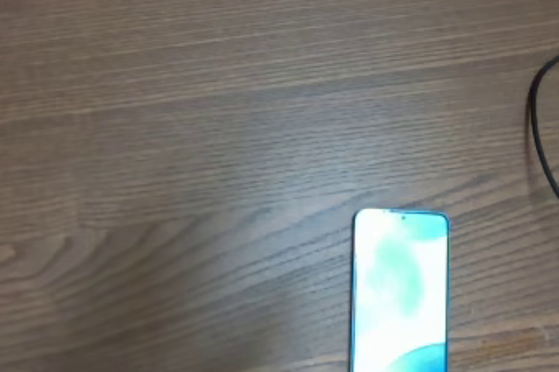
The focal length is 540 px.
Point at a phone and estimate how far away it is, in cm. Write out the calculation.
Position in the image: (401, 237)
Opposite edges: (352, 313), (445, 315)
Size in pixels = √((445 - 352)² + (315 - 313)²) = 93 px
Real size ≈ 7.4 cm
Distance = focal length × real size / size in pixels = 540 × 7.4 / 93 = 43.0 cm
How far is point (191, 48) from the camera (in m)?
0.414
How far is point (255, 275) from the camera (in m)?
0.407
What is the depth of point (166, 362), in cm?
39.2
